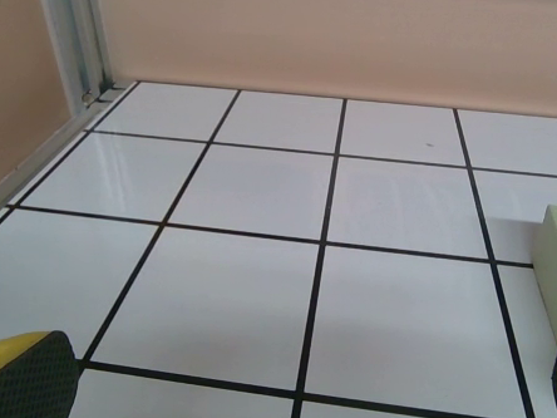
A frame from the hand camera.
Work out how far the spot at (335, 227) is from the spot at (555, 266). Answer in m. Approx. 0.124 metres.
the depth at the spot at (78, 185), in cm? Approx. 34.6 centimetres.
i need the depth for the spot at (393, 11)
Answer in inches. Approx. 17.1 inches.
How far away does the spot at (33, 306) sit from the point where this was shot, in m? Approx. 0.262 metres.
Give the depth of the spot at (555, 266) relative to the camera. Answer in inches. Approx. 9.7 inches.
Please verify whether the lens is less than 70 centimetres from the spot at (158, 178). Yes.
